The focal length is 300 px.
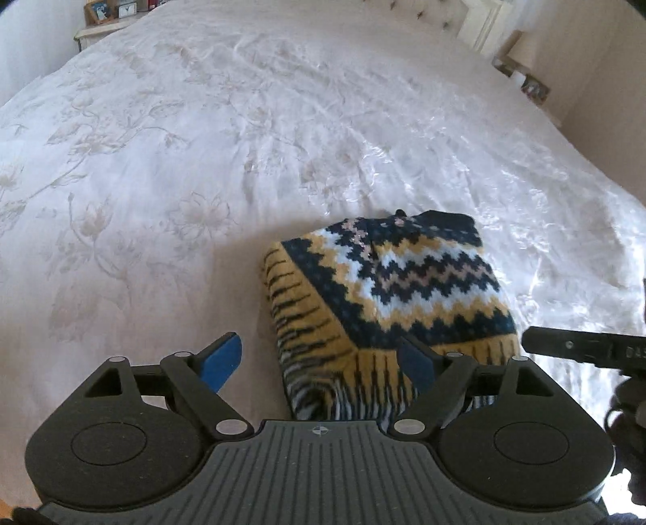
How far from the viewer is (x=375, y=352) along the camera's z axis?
0.638ft

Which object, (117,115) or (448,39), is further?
(448,39)

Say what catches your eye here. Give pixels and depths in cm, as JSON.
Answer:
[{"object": "small knitted sweater", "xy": [388, 299], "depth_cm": 22.4}, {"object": "white embroidered bedspread", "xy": [202, 162], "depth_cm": 30.9}]

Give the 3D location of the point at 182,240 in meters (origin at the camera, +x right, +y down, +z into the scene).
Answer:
(-0.126, -0.027, 0.254)

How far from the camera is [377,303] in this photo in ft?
0.721

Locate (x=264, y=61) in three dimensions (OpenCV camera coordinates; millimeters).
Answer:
(-110, -405, 475)

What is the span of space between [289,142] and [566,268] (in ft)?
1.492

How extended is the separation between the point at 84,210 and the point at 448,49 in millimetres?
1352

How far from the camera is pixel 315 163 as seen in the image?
34.7 cm

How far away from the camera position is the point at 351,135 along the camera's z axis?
1.291 ft

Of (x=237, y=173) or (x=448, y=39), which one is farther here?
(x=448, y=39)

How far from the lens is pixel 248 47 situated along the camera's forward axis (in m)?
0.512

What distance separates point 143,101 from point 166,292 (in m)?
0.333

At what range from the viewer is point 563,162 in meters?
0.570

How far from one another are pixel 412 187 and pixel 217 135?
0.257 metres

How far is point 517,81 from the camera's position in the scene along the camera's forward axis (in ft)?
4.014

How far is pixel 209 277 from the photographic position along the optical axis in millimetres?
242

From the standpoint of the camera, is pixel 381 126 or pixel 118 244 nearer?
pixel 118 244
